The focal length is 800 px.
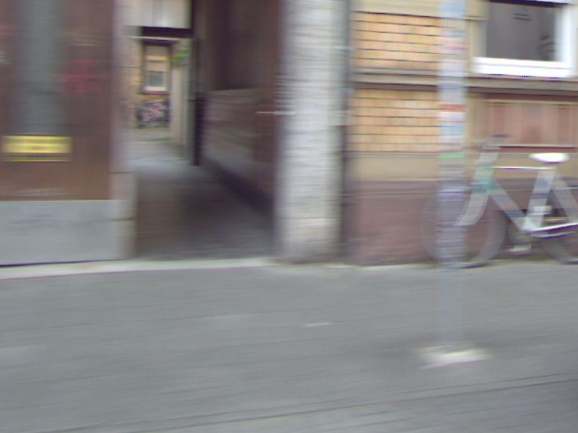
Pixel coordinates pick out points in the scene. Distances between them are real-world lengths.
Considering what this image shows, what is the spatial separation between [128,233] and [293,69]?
2385 millimetres

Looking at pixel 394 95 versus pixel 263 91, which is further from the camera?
pixel 263 91

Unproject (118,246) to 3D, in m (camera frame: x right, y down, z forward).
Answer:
(-1.31, 0.21, 6.92)

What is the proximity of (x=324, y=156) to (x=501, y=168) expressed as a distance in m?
1.54

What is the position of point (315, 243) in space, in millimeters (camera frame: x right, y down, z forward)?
(240, 214, 6819)

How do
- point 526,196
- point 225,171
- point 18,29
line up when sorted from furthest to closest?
point 225,171 → point 526,196 → point 18,29

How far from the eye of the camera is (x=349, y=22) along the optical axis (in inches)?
267

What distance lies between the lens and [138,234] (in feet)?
25.7

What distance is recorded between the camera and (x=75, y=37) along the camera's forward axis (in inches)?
263

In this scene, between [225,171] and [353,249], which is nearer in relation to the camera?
[353,249]

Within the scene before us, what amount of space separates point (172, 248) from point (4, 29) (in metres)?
2.12

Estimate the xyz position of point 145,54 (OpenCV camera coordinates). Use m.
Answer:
(-6.66, -7.41, 39.65)

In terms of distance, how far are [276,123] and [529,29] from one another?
2488cm

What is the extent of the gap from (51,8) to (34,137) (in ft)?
3.16

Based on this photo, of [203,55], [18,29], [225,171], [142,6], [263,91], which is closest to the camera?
[18,29]

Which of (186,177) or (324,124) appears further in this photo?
(186,177)

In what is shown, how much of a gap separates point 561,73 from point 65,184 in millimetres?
4451

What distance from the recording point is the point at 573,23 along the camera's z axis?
727cm

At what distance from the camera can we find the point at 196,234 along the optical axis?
805cm

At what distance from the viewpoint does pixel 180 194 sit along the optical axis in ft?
36.6

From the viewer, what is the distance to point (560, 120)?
723 centimetres

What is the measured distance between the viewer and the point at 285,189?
22.1 ft

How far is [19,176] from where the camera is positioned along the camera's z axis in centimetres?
675
